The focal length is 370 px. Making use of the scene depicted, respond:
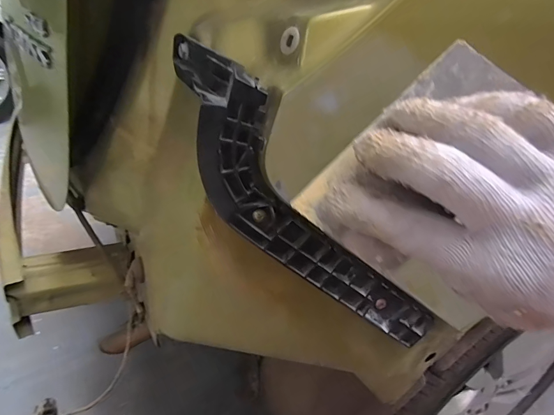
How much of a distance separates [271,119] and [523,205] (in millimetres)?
154

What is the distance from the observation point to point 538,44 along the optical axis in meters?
0.867

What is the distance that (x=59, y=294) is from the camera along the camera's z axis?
0.523m

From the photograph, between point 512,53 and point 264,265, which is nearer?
point 264,265

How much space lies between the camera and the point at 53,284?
514mm

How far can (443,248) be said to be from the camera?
0.610 feet

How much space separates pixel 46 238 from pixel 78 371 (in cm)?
67.8

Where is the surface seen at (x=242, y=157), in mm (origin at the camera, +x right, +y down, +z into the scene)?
(-24, -35, 260)

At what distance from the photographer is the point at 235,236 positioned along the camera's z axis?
0.948 feet

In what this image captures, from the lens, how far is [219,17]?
0.295 metres

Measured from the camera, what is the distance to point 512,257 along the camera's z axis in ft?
0.553

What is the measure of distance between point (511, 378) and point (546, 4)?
0.796 metres

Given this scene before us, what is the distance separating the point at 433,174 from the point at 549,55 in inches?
37.54

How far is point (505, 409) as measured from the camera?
80.9 cm

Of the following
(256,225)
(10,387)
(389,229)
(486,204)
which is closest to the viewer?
(486,204)

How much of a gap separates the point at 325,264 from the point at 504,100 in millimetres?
177

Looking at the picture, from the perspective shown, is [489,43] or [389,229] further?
[489,43]

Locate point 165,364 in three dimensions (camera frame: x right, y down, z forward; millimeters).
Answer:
(-292, 412, 970)

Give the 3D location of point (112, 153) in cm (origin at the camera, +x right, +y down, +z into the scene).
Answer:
(-16.7, -5.5, 37.4)

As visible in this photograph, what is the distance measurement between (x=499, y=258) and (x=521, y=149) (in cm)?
5.2

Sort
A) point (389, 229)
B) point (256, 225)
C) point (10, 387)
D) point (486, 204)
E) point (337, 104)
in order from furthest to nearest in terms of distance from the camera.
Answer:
1. point (10, 387)
2. point (256, 225)
3. point (337, 104)
4. point (389, 229)
5. point (486, 204)

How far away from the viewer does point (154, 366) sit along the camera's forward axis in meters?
0.965

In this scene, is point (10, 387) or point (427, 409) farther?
point (10, 387)
